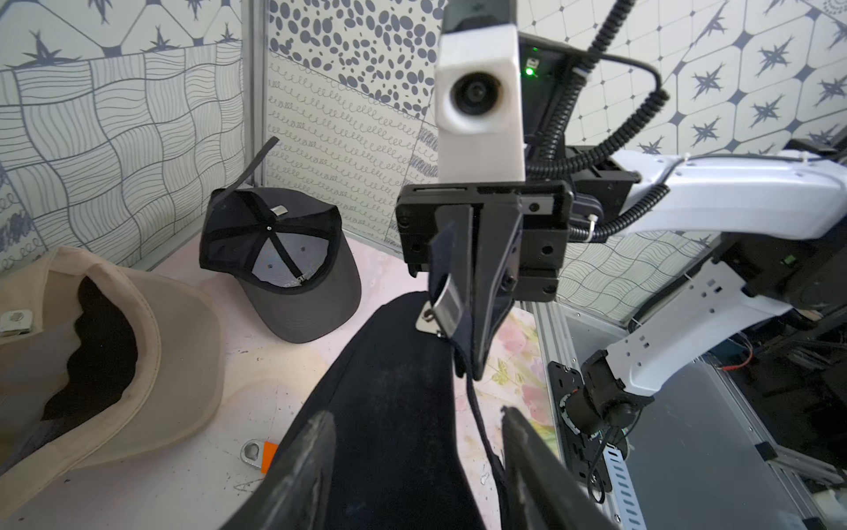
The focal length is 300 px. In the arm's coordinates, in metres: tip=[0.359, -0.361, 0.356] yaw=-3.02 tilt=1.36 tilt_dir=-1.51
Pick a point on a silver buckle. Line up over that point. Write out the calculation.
Silver buckle: at (441, 307)
Going straight down, the gripper lands: below the image
Offset right in the image ≈ 0.005 m
Offset up in the image ≈ 0.035 m
Image right, in the arm's axes = (cos(yaw), sin(yaw)) = (cos(-3.02), sin(-3.02)) = (-0.993, -0.121)
Image up, in the arm's axes = (-sin(yaw), cos(yaw)) = (0.121, -0.993)
Move = offset right * image right + offset up * image up = 0.005 * (-0.993, -0.121) + 0.035 * (0.121, -0.993) = (-0.001, -0.035) m
Target = tip + move = (0.359, -0.361) + (-0.001, -0.035) = (0.358, -0.396) m
Length of the move = sqrt((-0.001)^2 + (-0.035)^2) = 0.035 m
Lined up before moving (within 0.02 m)? 0.035 >= 0.02, so no
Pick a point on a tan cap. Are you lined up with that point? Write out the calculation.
Tan cap: at (115, 349)
Going straight down, the gripper lands: below the image
Offset right in the image ≈ -0.277 m
Offset up in the image ≈ 0.160 m
Image right, in the arm's axes = (cos(yaw), sin(yaw)) = (cos(-3.02), sin(-3.02)) = (-0.993, -0.121)
Image up, in the arm's axes = (-sin(yaw), cos(yaw)) = (0.121, -0.993)
Move = offset right * image right + offset up * image up = -0.277 * (-0.993, -0.121) + 0.160 * (0.121, -0.993) = (0.294, -0.125) m
Target = tip + move = (0.359, -0.361) + (0.294, -0.125) = (0.653, -0.486) m
Length of the move = sqrt(0.294^2 + (-0.125)^2) = 0.319 m
Lined up (within 0.02 m)? 0.319 >= 0.02, so no
